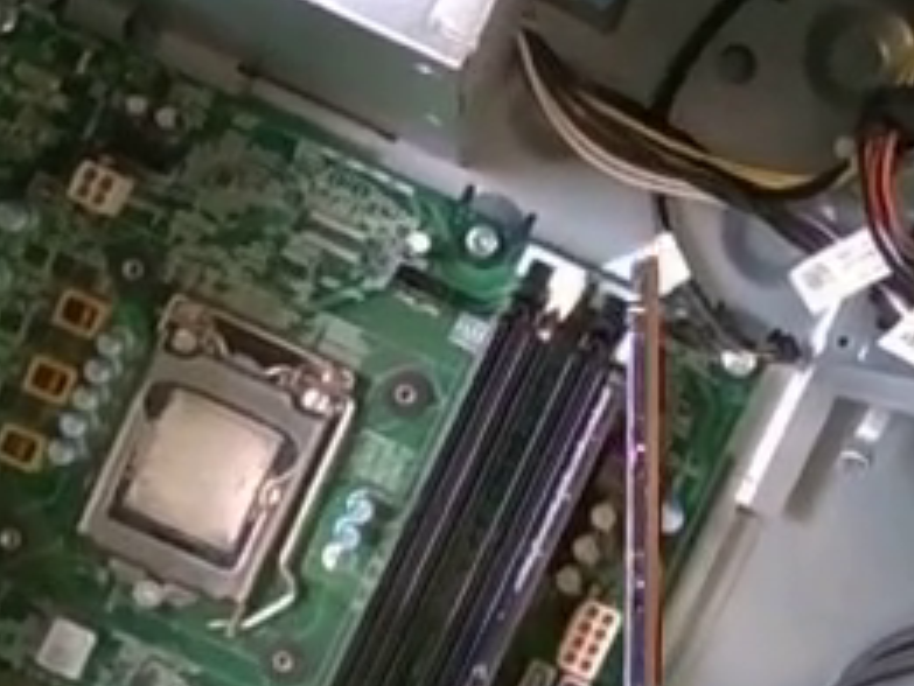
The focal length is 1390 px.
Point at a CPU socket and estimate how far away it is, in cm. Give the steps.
Pixel: (218, 456)
Edge pixels: (171, 581), (269, 334)
Span in pixels = √((269 − 171)² + (581 − 334)²) = 266 px
Actual span ≈ 6.7 cm
Depth = focal length × actual span ÷ span in pixels = 1390 × 6.7 ÷ 266 = 35.0 cm
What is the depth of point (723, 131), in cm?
36.3
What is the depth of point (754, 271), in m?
0.368
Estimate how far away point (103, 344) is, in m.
0.340
